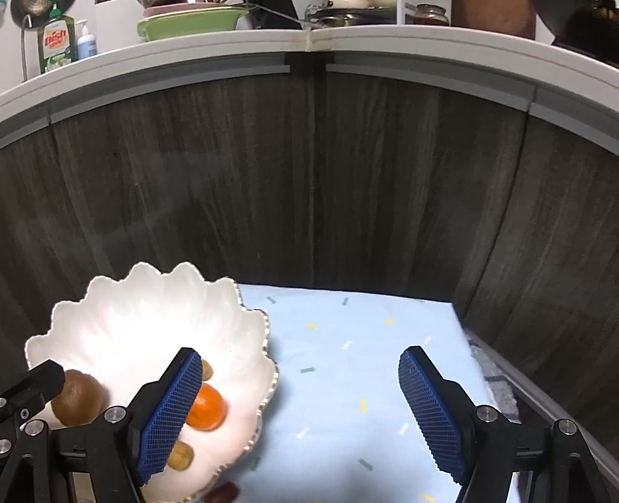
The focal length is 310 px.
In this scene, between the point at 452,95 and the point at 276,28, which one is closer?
the point at 452,95

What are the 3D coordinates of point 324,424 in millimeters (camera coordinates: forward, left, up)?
(259, -16, -162)

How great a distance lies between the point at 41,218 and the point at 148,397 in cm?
45.6

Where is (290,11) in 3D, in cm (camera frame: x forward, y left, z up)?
(76.8, 5.3, 76.5)

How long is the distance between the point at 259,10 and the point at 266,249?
0.753 meters

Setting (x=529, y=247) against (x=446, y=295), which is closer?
(x=529, y=247)

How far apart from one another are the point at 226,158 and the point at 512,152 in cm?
42.3

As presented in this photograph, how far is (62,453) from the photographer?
0.161 feet

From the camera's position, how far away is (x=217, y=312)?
325 mm

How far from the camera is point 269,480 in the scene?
21.3 cm

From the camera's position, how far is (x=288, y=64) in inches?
18.31

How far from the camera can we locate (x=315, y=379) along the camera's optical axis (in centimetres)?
30.1

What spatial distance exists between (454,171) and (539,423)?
0.379 metres

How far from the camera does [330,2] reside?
2.550 ft

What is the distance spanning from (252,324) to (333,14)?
3.317ft

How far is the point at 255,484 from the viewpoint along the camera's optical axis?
209 mm

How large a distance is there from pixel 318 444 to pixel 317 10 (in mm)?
1145

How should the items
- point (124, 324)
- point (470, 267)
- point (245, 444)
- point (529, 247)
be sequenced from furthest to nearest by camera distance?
point (470, 267) → point (124, 324) → point (529, 247) → point (245, 444)

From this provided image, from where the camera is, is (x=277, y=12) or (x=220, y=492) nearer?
(x=220, y=492)

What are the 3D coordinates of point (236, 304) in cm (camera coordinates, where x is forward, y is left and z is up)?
(31.1, 7.5, -5.5)

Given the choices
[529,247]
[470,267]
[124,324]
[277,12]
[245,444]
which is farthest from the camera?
[277,12]

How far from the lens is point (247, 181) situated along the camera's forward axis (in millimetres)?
539

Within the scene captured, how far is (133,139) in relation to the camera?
385 mm
